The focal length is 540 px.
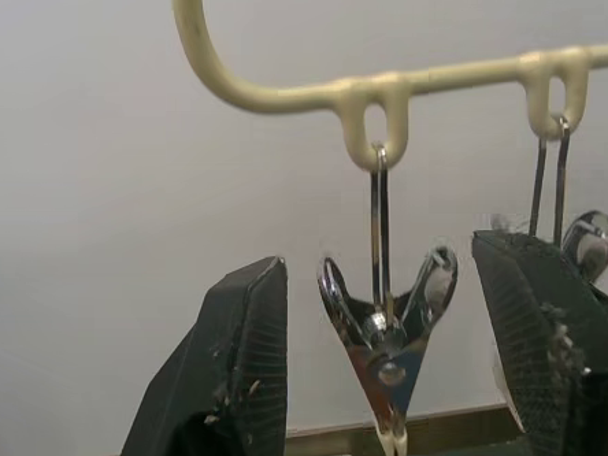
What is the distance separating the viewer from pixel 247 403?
71mm

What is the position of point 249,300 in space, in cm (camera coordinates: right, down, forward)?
(-0.8, 1.1, 8.3)

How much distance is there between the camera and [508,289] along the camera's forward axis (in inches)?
3.34

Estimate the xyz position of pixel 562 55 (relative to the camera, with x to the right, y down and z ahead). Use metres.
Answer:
(0.075, -0.050, 0.154)

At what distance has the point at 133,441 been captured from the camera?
0.07 meters

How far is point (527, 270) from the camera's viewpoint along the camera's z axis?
80 mm

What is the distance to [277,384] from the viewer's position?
8.7 cm

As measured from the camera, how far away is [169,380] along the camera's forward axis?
0.07 metres

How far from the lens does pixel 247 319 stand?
0.08 meters

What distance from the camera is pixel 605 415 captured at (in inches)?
2.52

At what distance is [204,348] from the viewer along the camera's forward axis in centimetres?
7.5

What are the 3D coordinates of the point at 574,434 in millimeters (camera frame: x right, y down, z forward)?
(34, 26, 65)
